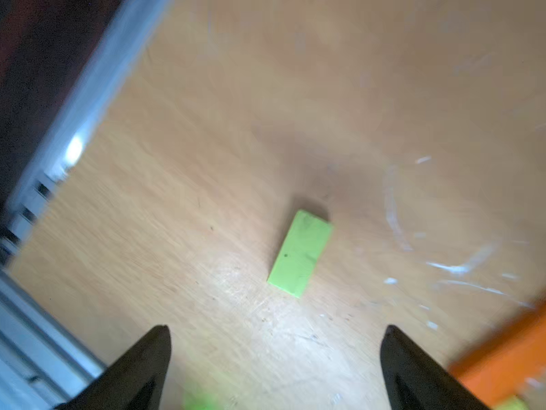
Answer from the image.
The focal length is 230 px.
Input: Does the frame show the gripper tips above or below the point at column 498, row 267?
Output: Below
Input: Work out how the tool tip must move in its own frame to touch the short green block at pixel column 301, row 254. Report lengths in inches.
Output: 1.0 inches to the right / 0.9 inches down / 3.1 inches forward
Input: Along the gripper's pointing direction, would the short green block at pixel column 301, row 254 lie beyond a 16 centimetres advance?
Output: No
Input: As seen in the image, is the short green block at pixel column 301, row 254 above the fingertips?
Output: Yes
